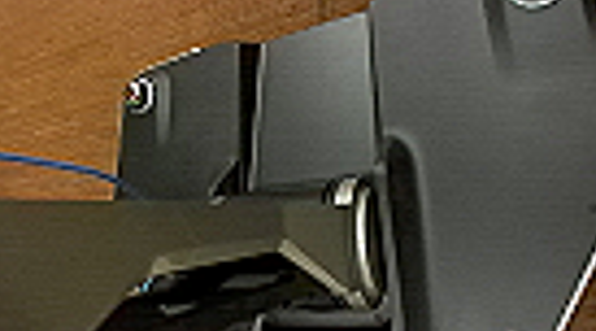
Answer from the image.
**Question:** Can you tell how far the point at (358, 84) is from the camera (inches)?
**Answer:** 19.3 in.

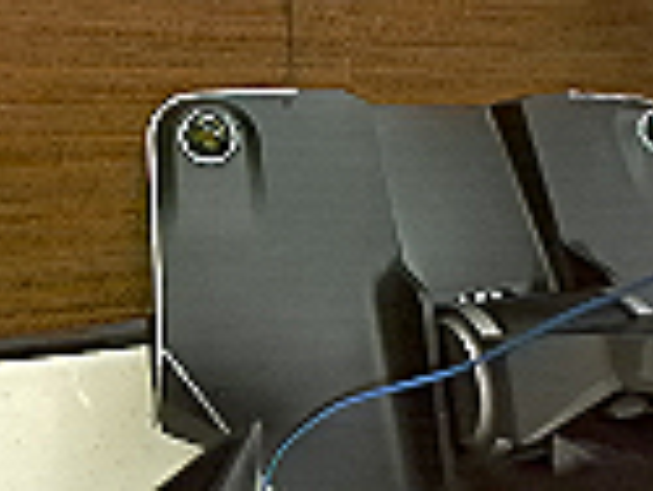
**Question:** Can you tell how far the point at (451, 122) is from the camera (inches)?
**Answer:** 22.8 in.

